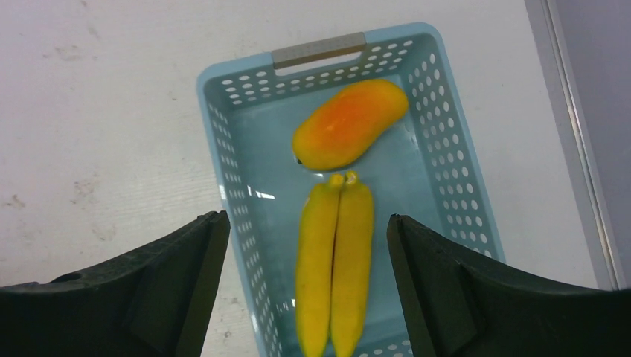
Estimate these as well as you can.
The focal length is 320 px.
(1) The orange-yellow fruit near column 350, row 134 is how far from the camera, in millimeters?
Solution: 291 mm
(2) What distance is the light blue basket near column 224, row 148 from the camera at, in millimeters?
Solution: 278 mm
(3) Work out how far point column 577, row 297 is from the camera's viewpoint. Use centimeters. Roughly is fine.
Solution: 4 cm
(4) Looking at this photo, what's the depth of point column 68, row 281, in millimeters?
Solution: 68 mm
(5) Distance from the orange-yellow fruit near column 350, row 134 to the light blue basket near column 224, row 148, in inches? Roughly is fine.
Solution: 4 in
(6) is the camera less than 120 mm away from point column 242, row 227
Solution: no
